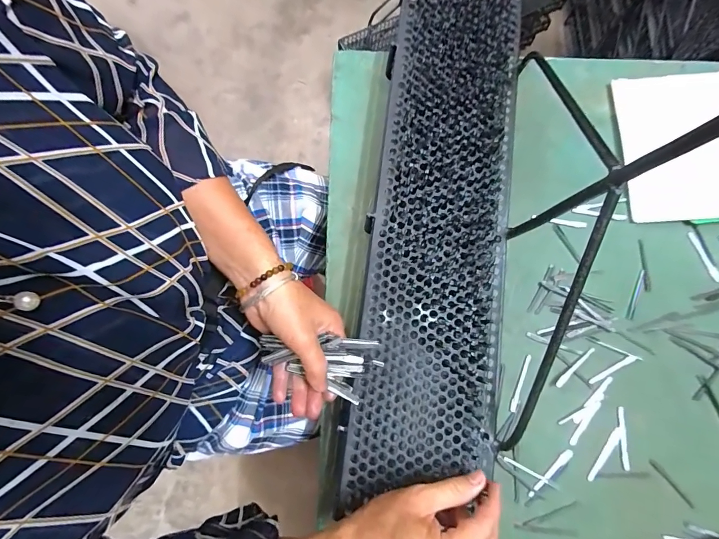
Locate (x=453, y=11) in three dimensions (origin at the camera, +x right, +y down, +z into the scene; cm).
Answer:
(10.9, -30.1, 43.0)

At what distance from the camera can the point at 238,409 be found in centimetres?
43.6

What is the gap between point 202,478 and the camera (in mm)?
971

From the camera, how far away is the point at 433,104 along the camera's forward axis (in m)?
0.410

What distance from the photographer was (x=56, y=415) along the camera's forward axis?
20.2 centimetres

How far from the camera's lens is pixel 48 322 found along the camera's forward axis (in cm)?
19.6

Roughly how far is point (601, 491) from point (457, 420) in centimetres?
21.5

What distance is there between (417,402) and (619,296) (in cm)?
29.9

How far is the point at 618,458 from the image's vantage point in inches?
16.67

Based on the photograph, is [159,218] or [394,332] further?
[394,332]

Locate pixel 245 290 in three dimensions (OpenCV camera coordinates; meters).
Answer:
(-0.097, 0.018, 0.315)

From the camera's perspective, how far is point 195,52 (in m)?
1.217

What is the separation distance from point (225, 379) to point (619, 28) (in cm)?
126.4

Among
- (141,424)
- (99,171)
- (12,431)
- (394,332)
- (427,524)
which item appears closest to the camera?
(12,431)

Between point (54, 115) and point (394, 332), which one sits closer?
point (54, 115)

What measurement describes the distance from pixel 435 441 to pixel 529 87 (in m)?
0.448

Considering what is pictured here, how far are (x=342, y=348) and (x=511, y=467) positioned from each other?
0.819 feet

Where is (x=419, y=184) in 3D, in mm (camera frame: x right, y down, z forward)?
(65, -91, 397)

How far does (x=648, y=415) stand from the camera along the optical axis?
1.419ft

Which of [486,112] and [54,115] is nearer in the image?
[54,115]

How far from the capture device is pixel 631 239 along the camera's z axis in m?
0.471

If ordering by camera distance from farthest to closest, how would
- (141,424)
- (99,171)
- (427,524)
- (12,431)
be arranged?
(427,524)
(141,424)
(99,171)
(12,431)

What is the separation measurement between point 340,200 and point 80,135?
0.943 feet
